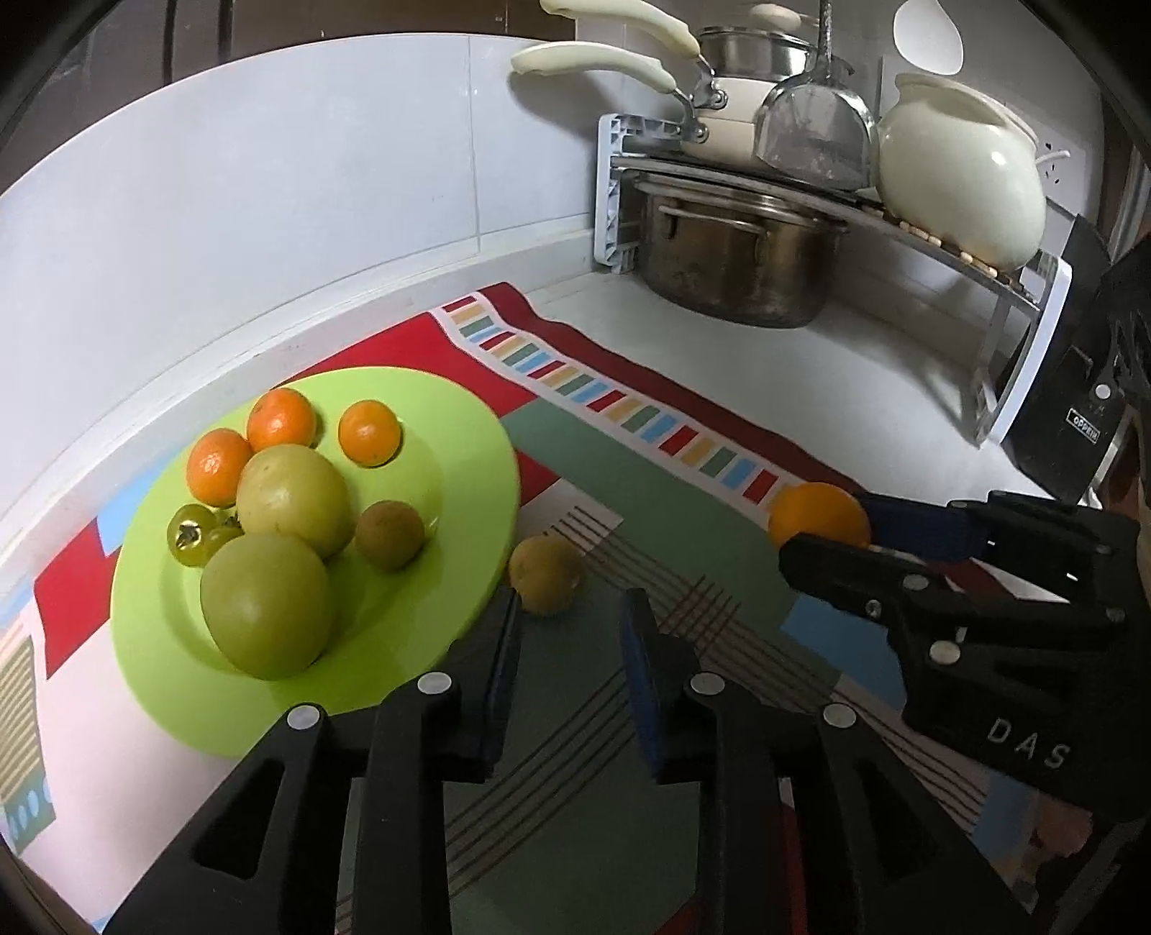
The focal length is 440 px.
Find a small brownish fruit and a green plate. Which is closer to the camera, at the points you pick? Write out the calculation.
Small brownish fruit: pixel (545, 574), depth ≈ 14.0 cm
Green plate: pixel (461, 461), depth ≈ 19.1 cm
Compare the depths: 14.0 < 19.1
Answer: small brownish fruit
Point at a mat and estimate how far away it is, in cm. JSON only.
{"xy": [648, 518], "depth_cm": 18.8}
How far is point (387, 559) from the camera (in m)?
0.150
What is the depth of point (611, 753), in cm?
12.0
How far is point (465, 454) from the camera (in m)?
0.193
